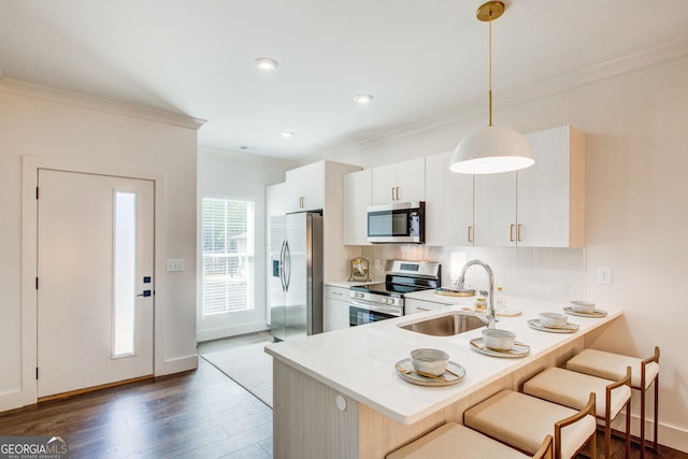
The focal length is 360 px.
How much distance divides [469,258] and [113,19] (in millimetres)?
3263

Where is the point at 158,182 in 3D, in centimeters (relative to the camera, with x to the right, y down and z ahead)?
(-189, -48, 362)

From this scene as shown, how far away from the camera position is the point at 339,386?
1.31m

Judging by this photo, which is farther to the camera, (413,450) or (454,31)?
(454,31)

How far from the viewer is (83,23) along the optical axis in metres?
2.09

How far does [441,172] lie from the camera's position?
335cm

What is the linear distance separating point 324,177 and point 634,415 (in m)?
3.44

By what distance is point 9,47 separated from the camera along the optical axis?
2.38 meters

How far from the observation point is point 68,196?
3.17m

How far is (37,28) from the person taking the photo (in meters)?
2.15

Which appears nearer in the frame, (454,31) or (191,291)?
(454,31)

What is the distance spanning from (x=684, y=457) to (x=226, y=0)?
3.89 meters

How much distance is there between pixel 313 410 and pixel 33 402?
2943mm

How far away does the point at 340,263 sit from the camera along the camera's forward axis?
435 centimetres

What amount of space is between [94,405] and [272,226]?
105 inches

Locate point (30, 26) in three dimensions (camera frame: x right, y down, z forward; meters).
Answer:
(-1.88, -1.22, 2.13)

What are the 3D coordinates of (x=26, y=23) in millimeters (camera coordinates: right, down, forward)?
(-1877, -1219, 2100)

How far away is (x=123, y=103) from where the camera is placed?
3350 mm

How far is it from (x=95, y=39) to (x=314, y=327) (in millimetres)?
3316

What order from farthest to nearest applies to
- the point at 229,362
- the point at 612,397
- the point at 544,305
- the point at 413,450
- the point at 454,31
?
1. the point at 229,362
2. the point at 544,305
3. the point at 454,31
4. the point at 612,397
5. the point at 413,450

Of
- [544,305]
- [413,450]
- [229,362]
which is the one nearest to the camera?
[413,450]

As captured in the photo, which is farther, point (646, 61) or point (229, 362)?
point (229, 362)

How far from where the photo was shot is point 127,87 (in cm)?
298
